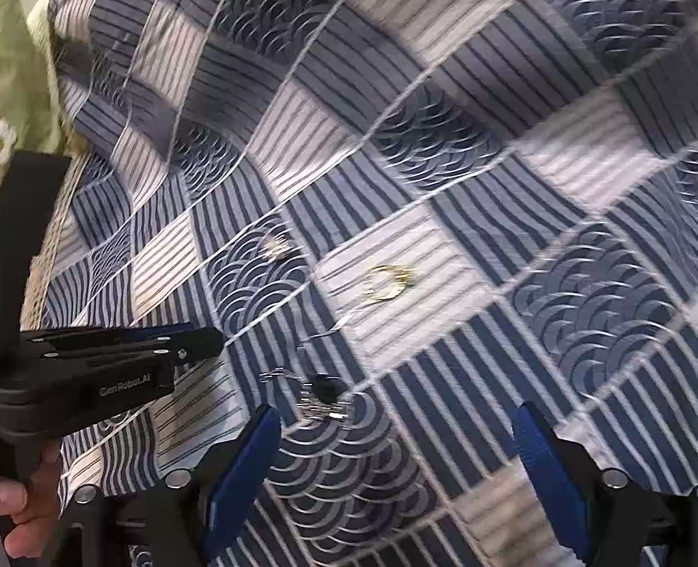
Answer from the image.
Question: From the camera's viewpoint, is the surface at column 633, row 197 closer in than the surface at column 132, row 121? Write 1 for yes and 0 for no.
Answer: 1

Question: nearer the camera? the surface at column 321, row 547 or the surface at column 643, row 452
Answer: surface at column 643, row 452

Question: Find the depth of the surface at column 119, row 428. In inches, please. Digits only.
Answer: 8.5

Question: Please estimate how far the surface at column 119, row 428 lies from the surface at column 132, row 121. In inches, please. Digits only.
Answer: 11.1

